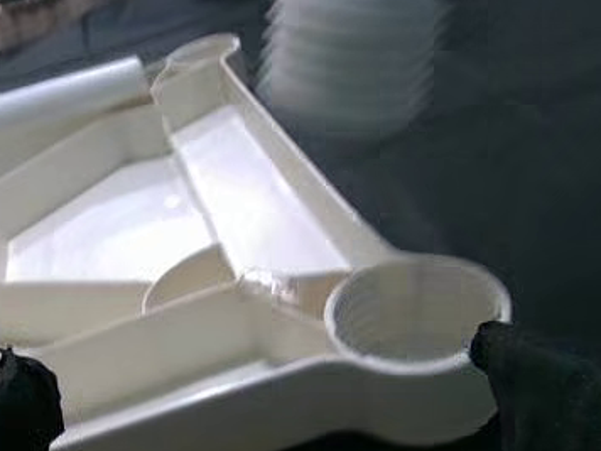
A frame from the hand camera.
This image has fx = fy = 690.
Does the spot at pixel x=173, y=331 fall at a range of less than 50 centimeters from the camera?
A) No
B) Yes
B
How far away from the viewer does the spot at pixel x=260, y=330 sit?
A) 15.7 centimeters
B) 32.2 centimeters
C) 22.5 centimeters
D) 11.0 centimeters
C
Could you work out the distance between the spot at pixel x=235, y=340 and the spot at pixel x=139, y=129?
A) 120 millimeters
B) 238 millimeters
B
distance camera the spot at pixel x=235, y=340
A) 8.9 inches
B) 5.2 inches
A
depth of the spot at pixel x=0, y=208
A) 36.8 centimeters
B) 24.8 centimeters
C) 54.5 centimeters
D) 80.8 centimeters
A
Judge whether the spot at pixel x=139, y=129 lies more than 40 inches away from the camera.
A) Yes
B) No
B
